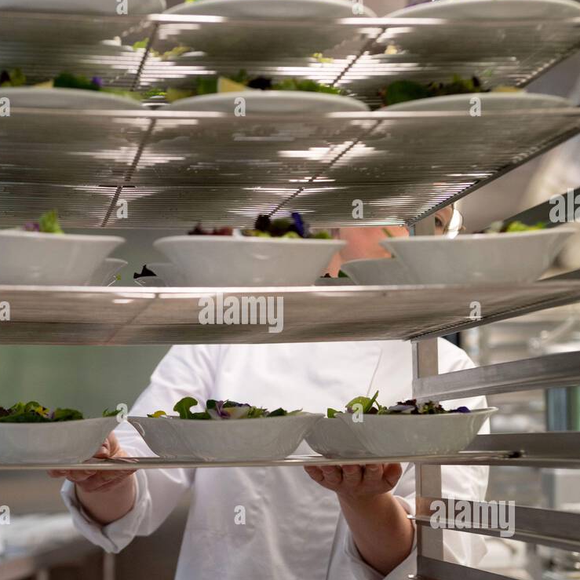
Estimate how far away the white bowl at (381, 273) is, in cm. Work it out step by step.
Opposite edges: (342, 272), (405, 270)
True span ≈ 6.2 cm
Apparent span = √((405 - 342)² + (272 - 270)²) = 63 px
Focal length ≈ 1060 px
Depth = focal length × true span / apparent span = 1060 × 6.2 / 63 = 104.3 cm
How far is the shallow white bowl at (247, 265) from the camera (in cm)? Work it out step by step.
Opposite edges: (153, 248), (340, 248)
True span ≈ 17.2 cm
Apparent span = 340 - 153 = 187 px
Depth = focal length × true span / apparent span = 1060 × 17.2 / 187 = 97.5 cm
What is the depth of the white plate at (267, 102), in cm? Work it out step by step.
Opposite edges: (171, 103), (364, 103)
True span ≈ 17.5 cm
Apparent span = 364 - 171 = 193 px
Depth = focal length × true span / apparent span = 1060 × 17.5 / 193 = 96.1 cm
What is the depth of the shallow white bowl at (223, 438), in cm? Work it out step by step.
Opposite edges: (128, 424), (319, 419)
True span ≈ 19.2 cm
Apparent span = √((319 - 128)² + (424 - 419)²) = 191 px
Depth = focal length × true span / apparent span = 1060 × 19.2 / 191 = 106.6 cm
